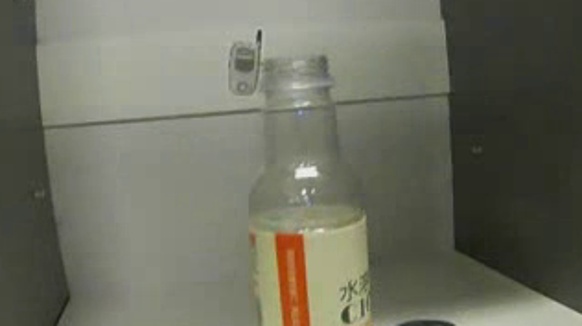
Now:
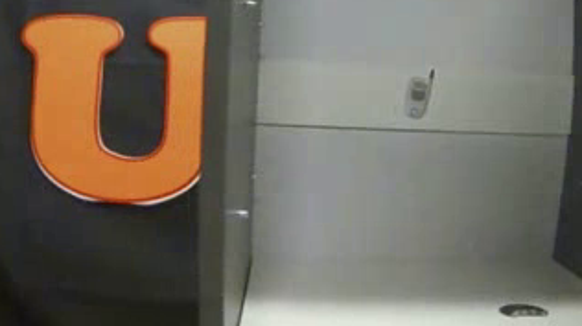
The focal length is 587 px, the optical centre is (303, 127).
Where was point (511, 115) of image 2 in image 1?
[370, 76]
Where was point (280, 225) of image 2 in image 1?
[93, 252]
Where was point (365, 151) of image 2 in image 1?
[185, 146]
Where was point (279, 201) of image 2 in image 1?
[88, 223]
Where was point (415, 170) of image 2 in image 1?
[254, 162]
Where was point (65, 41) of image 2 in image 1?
out of view
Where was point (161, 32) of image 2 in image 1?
out of view
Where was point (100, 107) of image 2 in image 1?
out of view
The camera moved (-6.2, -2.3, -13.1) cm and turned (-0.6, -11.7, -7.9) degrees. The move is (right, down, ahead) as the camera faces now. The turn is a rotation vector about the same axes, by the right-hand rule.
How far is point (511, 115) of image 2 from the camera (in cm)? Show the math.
Match in image 1: (370, 76)
Lens distortion: too large to triangulate
Estimated depth: about 59.4 cm
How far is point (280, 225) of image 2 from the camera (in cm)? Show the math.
Match in image 1: (93, 252)
Lens distortion: too large to triangulate
Estimated depth: about 59.9 cm
